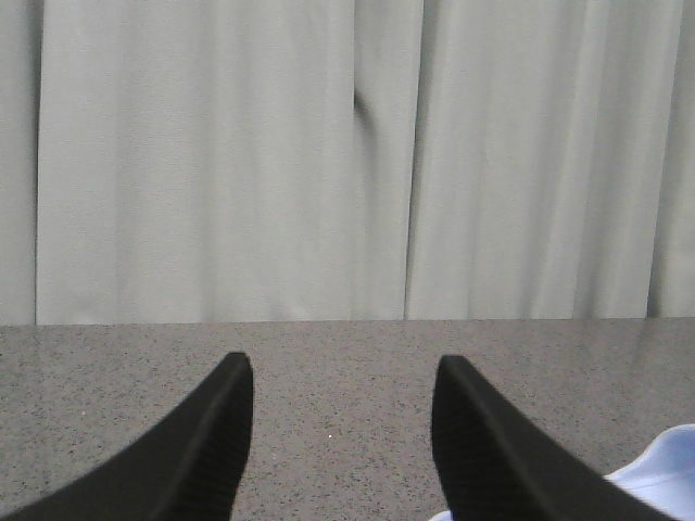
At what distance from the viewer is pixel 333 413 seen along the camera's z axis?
0.473 meters

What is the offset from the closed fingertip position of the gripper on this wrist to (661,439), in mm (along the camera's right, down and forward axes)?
(194, 91, 217)

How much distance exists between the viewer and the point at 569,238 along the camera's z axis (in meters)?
0.739

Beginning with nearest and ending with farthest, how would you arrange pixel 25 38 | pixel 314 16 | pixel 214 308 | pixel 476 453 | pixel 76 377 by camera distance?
pixel 476 453 < pixel 76 377 < pixel 25 38 < pixel 314 16 < pixel 214 308

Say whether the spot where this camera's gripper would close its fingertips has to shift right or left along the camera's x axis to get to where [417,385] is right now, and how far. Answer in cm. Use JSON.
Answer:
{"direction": "right", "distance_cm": 7.0}

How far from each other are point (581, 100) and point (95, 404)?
64.9 cm

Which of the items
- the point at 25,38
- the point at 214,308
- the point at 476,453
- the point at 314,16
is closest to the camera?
the point at 476,453

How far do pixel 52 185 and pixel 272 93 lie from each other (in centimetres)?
25.0

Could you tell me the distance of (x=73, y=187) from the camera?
0.561m

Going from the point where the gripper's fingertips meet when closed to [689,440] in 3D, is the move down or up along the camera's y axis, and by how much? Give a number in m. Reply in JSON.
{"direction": "down", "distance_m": 0.090}

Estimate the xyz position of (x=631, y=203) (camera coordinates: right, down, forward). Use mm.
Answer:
(398, -50, 758)

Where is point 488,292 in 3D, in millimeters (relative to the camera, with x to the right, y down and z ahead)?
(199, 76, 762)

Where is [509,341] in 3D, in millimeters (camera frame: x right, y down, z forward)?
(201, 128, 669)

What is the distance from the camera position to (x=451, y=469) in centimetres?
10.2

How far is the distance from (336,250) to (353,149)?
12.6cm

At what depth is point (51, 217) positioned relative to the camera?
56.5cm

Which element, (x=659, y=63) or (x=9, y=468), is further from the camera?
(x=659, y=63)

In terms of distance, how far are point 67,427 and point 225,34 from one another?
41.8 centimetres

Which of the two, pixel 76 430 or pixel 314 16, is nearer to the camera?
pixel 76 430

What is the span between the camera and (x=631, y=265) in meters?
0.787

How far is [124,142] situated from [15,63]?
12.1cm

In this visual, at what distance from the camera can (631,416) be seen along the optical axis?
51.7 cm

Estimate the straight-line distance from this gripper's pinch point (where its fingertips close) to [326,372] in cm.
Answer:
44.0

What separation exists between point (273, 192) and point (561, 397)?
386 mm

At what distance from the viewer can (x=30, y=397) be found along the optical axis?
1.487 feet

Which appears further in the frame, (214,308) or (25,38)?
(214,308)

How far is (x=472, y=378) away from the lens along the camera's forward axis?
0.101 meters
